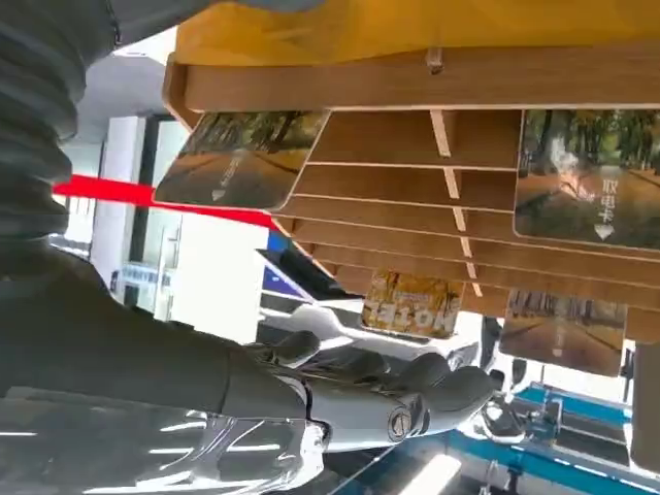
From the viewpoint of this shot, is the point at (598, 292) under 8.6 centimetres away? no
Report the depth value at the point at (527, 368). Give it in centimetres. about 202.6 centimetres
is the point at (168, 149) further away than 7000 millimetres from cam no
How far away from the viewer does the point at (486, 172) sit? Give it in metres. about 0.174 metres
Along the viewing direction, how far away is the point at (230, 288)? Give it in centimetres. about 386.6 centimetres
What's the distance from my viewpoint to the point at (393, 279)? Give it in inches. about 10.5 inches
